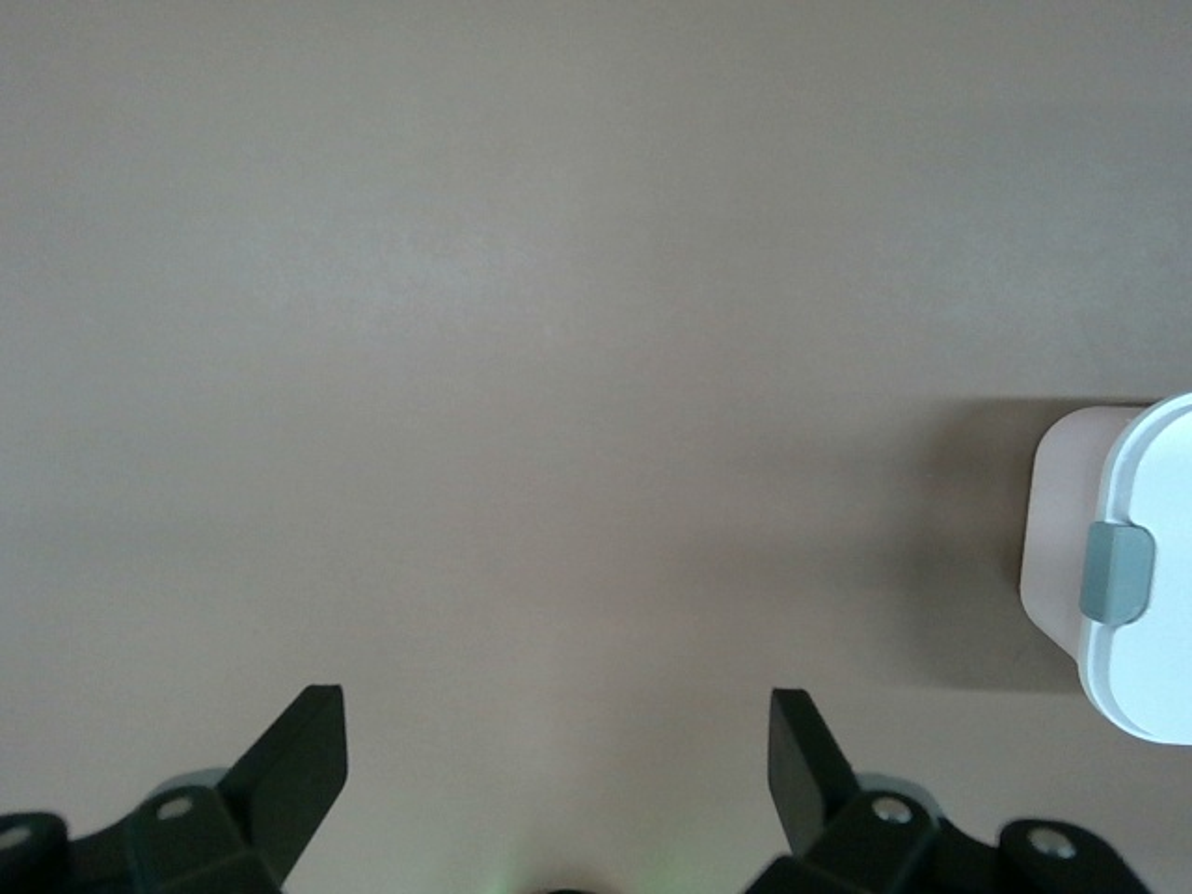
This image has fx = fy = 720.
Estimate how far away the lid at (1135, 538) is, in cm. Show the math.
Actual span ≈ 21.0 cm
Edges: (1135, 419), (1135, 734)
Apparent span = 734 - 419 = 315 px
Distance = focal length · actual span / apparent span = 720 · 21.0 / 315 = 48.0 cm
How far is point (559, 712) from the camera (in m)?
0.66
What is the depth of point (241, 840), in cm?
9.6
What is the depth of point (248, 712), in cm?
67.1
